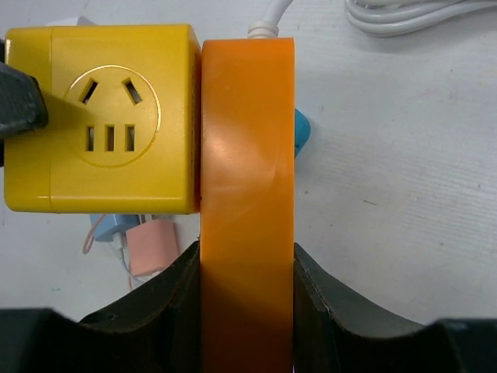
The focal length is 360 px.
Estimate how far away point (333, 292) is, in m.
0.09
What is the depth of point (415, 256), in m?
0.23
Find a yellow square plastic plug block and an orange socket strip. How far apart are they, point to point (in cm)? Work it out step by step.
Yellow square plastic plug block: pixel (116, 151), depth ~ 10.6 cm
Orange socket strip: pixel (248, 74), depth ~ 11.2 cm
Gap in the image plane ~ 4.6 cm
Depth gap = 11.2 - 10.6 = 0.6 cm
Distance = sqrt(gap in the image plane**2 + depth gap**2) = sqrt(4.6**2 + 0.6**2) = 4.6 cm
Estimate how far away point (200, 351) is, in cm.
11.8
